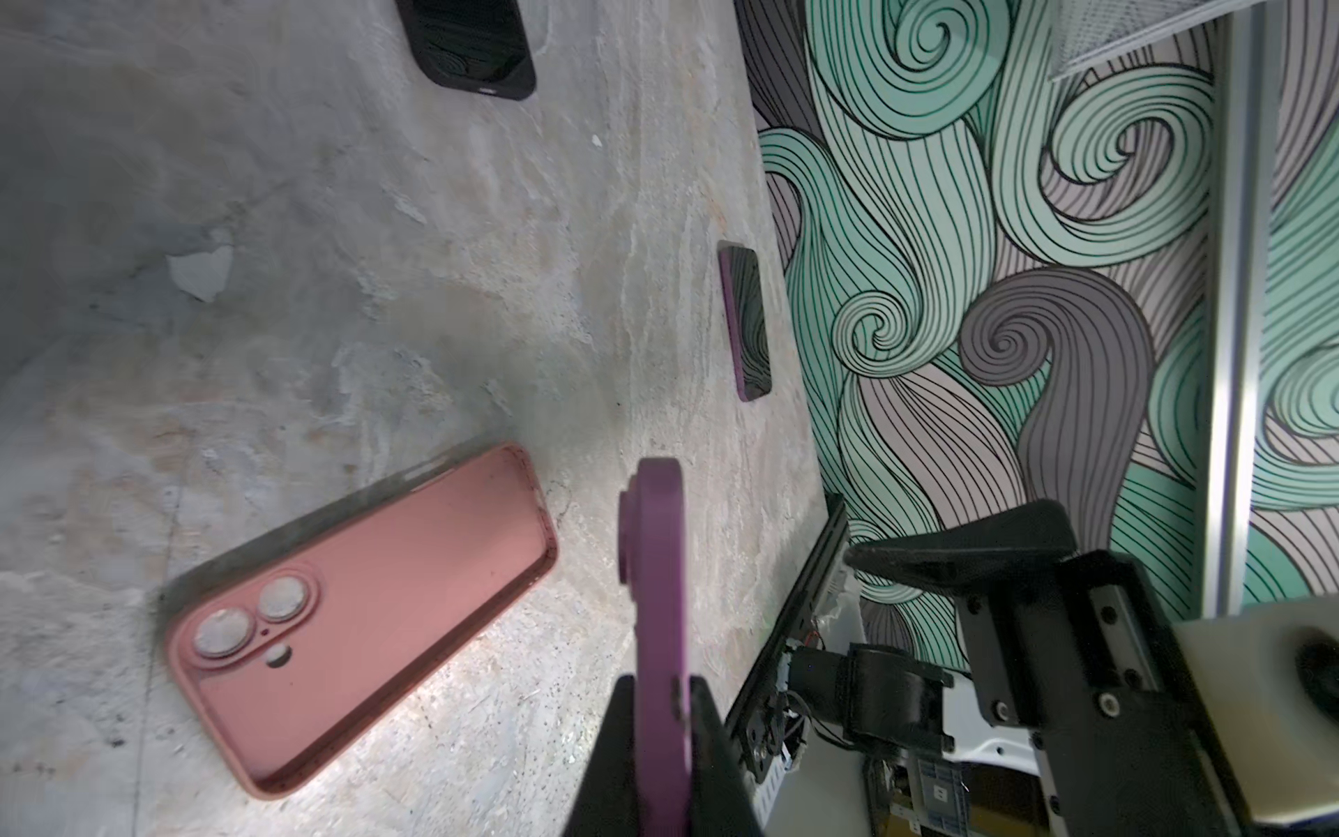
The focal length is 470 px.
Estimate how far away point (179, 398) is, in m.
0.157
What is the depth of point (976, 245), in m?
0.552
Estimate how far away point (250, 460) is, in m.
0.171
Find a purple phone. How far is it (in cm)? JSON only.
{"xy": [653, 565], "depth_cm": 7.5}
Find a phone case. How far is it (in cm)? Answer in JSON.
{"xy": [295, 655], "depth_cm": 17.6}
